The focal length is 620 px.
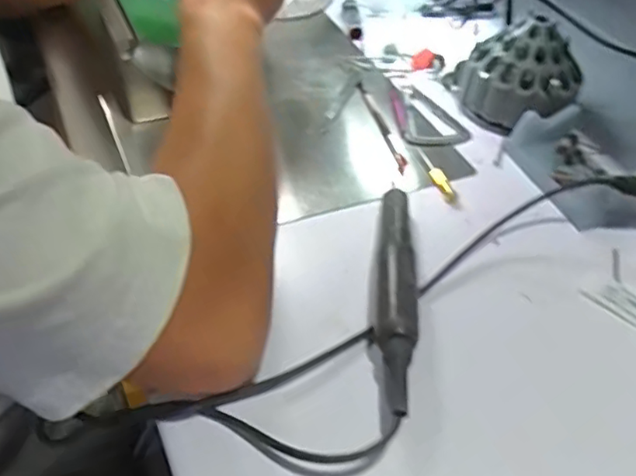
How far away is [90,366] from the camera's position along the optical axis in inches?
11.85

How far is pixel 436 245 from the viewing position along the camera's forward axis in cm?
43.2

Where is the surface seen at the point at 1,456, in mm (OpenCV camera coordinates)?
(-275, 190, 538)

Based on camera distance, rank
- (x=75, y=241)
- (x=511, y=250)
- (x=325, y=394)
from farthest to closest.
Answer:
(x=511, y=250) → (x=325, y=394) → (x=75, y=241)

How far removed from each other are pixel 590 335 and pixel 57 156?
33.9 centimetres

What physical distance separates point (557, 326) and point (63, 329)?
30.5 cm

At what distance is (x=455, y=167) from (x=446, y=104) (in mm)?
92

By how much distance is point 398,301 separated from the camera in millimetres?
371

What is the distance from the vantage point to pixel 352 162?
500 millimetres

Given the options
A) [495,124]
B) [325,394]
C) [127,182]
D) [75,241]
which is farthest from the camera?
[495,124]

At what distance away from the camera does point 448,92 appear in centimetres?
59.2

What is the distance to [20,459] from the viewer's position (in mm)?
541

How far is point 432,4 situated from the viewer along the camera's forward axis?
0.687 m

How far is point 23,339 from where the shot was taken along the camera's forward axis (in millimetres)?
288

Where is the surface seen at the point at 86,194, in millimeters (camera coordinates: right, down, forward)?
(-110, -21, 292)

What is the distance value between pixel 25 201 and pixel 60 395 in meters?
0.110

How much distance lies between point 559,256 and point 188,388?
0.278m

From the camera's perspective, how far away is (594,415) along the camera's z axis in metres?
0.373

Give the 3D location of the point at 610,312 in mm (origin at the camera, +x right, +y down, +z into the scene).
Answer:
(198, 50, 418)

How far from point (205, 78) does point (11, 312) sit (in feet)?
0.641

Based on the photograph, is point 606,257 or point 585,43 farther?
point 585,43

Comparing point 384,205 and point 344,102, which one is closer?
point 384,205
